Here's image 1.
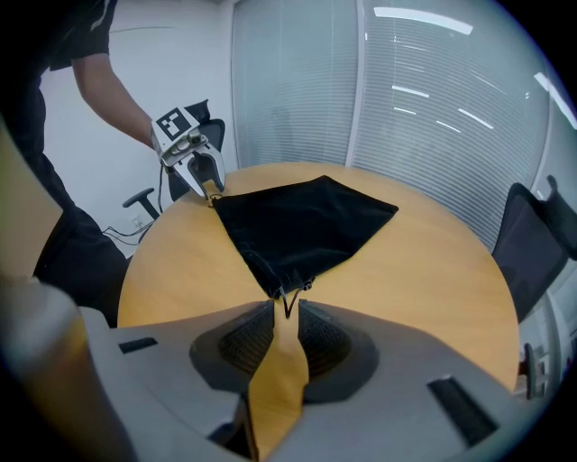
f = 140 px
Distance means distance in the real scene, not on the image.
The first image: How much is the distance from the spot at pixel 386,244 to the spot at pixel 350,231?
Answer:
Approximately 6.6 centimeters
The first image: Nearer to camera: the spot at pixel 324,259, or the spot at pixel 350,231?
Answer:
The spot at pixel 324,259
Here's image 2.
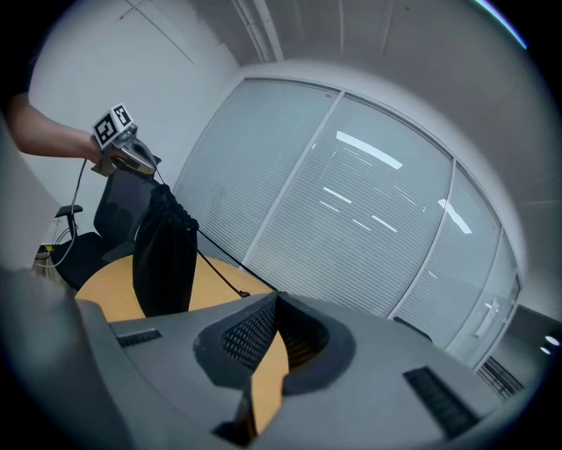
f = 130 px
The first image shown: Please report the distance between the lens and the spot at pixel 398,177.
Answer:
Approximately 58.5 centimeters
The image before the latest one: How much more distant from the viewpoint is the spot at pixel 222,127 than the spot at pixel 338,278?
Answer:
Approximately 50.4 centimeters
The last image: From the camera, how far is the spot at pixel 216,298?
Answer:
Approximately 52.1 centimeters
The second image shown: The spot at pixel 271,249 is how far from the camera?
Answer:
Approximately 86.8 centimeters
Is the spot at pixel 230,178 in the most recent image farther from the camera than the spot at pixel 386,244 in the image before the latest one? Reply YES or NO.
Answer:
YES
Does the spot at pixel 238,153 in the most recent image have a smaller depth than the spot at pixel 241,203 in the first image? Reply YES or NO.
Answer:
NO
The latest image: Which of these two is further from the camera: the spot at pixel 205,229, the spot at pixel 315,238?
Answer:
The spot at pixel 205,229
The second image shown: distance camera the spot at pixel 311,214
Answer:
Approximately 80.8 centimeters
